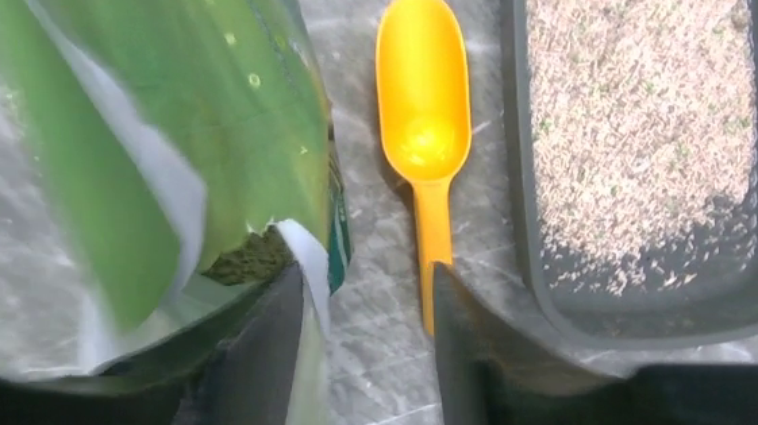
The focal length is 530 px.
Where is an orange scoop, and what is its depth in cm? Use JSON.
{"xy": [423, 88], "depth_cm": 35.3}
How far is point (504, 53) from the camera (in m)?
0.38
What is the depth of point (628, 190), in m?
0.41
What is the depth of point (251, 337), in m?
0.09
